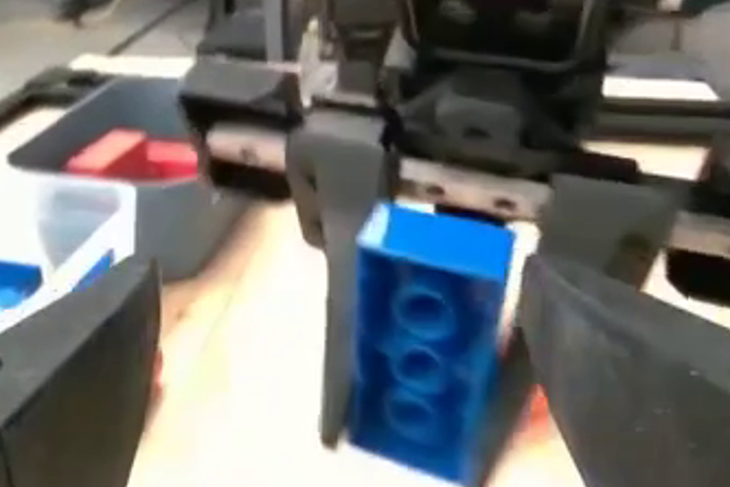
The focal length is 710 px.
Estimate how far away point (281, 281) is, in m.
0.471
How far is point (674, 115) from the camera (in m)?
0.687
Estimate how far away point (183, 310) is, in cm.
44.6
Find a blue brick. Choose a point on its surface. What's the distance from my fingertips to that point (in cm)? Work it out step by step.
Where the fingertips would meet: at (339, 290), depth ≈ 11.0 cm
Blue brick: at (430, 257), depth ≈ 14.0 cm
Forward = object depth - fingertip depth = 14.0 - 11.0 = 3.0 cm
Right of the fingertips ≈ 2.1 cm
Down from the fingertips ≈ -0.1 cm
Straight-line distance = √(forward² + right² + down²) = √(3.0² + 2.1² + (-0.1)²) = 3.7 cm
